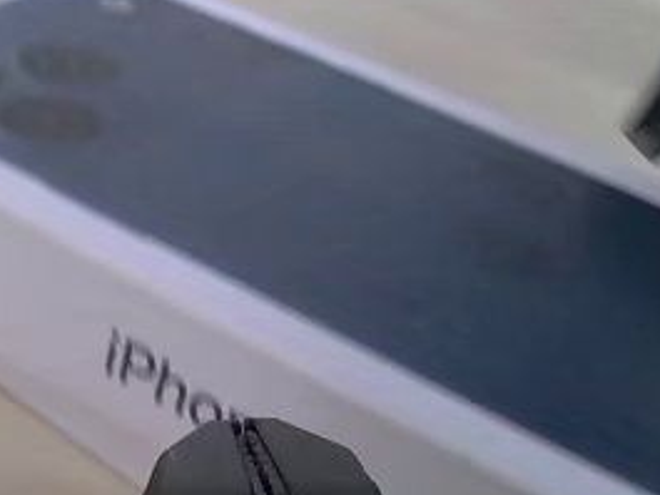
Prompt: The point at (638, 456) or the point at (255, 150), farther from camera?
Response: The point at (255, 150)

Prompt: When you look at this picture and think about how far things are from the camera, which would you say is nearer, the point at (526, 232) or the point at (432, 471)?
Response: The point at (432, 471)

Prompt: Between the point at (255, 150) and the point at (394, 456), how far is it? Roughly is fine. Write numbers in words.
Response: Six centimetres

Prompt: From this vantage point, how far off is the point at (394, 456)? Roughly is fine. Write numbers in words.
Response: Ten centimetres

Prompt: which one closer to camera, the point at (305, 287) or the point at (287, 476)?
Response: The point at (287, 476)

